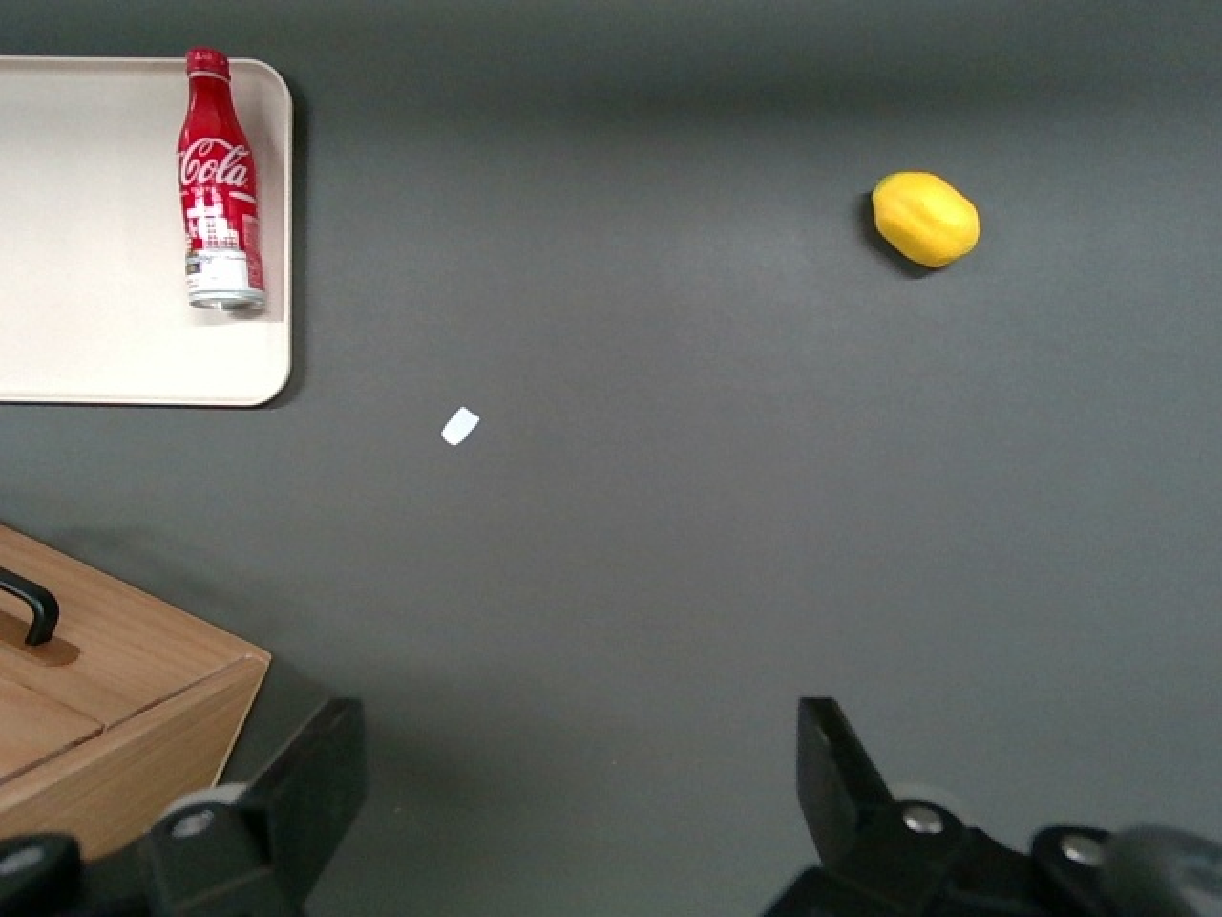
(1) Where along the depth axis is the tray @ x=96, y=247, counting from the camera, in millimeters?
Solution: Close to 579 millimeters.
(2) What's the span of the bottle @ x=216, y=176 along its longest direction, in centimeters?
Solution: About 19.0 centimeters.
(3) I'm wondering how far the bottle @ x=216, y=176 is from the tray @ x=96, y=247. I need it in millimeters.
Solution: It comes to 136 millimeters.
